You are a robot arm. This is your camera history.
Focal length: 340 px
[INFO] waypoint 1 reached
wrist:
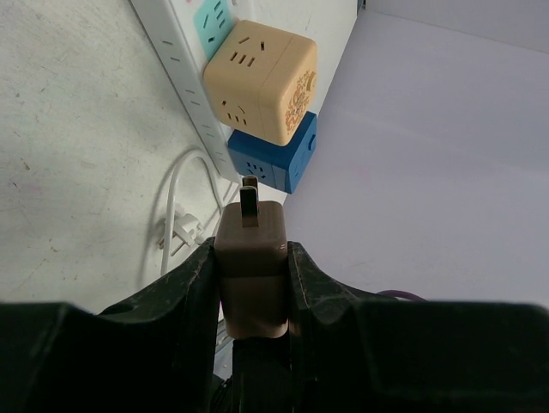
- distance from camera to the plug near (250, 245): 0.119 m
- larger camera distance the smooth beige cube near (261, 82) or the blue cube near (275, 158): the blue cube
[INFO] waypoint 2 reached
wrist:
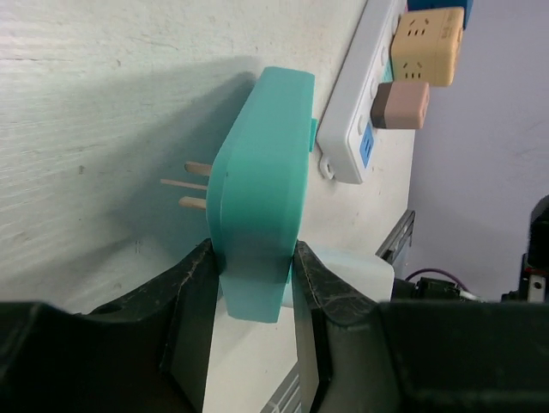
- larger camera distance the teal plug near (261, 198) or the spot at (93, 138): the spot at (93, 138)
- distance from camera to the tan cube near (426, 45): 0.326 m
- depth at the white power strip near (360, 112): 0.297 m
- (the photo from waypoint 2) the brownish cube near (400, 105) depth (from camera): 0.312 m
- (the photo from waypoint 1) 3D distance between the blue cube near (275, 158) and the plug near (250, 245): 0.168 m
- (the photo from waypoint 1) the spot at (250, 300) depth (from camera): 0.130 m
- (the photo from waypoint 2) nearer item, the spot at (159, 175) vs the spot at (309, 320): the spot at (309, 320)
